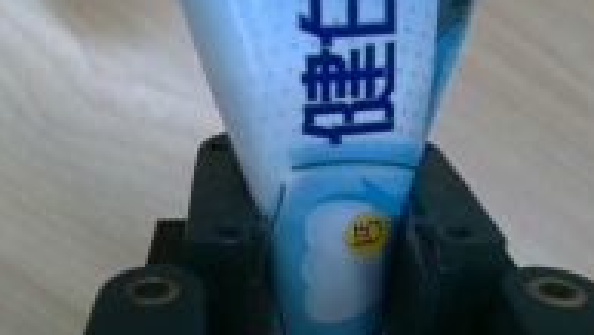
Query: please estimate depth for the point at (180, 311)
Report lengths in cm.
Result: 6.6 cm.
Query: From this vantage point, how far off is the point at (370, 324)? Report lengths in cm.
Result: 9.0 cm.
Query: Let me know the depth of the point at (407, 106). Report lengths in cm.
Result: 7.9 cm.
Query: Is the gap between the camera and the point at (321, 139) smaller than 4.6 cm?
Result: No.
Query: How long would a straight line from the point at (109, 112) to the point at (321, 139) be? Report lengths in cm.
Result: 17.4 cm.
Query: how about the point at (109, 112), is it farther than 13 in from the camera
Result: No.
